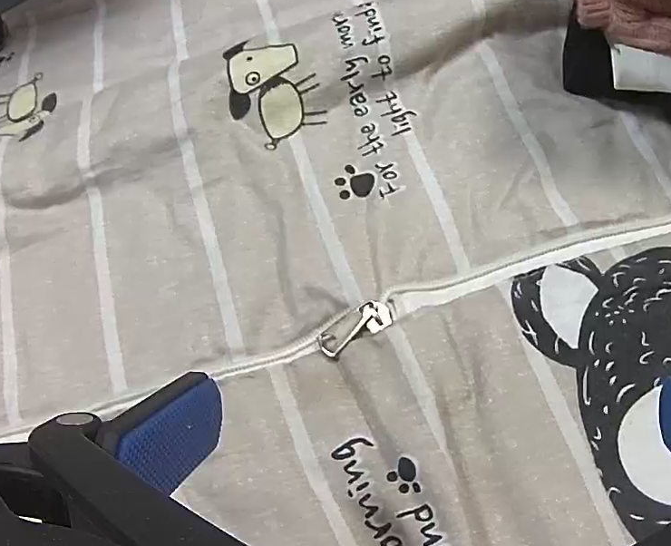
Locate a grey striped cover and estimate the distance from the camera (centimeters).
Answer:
(169, 151), 27.3 centimeters

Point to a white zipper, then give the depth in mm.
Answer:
(359, 319), 232 mm

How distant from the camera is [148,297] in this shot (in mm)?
248

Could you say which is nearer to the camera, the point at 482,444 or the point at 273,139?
the point at 482,444

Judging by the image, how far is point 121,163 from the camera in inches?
10.79

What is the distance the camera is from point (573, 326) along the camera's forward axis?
0.723ft

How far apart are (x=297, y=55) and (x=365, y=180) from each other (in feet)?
0.217

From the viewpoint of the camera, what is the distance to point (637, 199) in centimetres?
24.4

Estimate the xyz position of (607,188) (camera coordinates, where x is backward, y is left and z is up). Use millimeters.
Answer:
(-249, -106, 33)

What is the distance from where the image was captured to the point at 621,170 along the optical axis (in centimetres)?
25.2

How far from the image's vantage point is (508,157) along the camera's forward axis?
0.860ft

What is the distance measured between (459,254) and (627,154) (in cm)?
8.6

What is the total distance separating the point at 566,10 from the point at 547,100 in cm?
6.0

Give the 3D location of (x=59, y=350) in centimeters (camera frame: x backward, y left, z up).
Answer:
(-24.0, 10.5, -3.0)

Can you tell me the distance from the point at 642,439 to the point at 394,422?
0.262 feet

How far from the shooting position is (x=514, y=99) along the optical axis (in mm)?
274

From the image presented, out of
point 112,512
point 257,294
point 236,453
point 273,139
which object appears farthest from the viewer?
point 273,139

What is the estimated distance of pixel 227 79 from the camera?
0.279 metres

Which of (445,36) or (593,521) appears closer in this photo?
(593,521)
